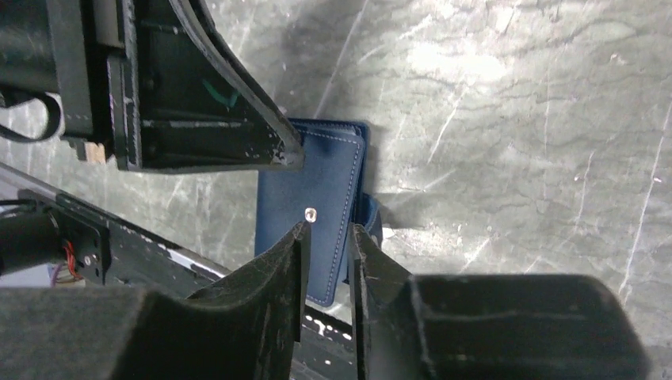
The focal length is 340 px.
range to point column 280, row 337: 0.09 metres.
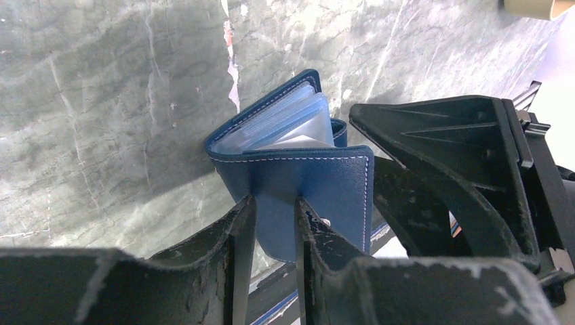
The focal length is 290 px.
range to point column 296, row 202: 0.13 metres.
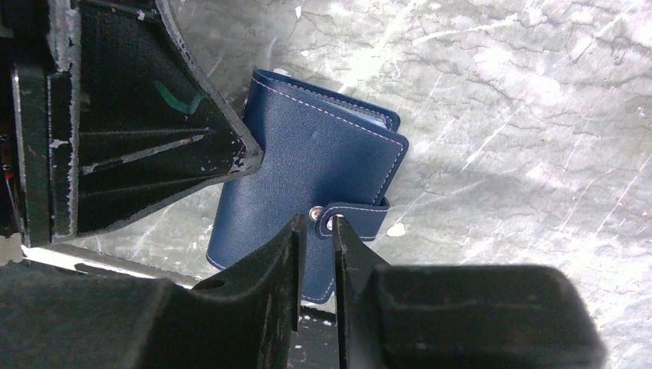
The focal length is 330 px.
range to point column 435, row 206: 0.19 metres.
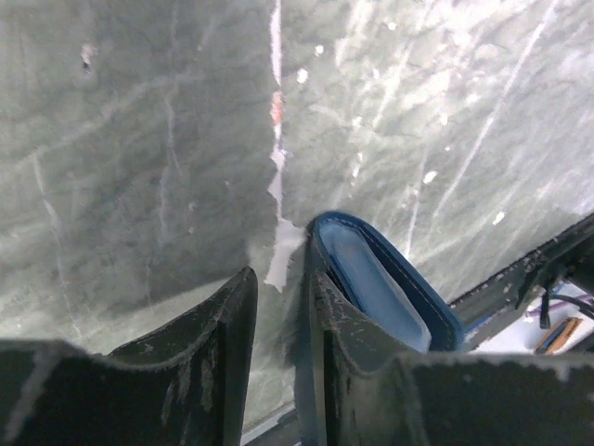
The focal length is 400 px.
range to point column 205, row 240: 0.14 metres.
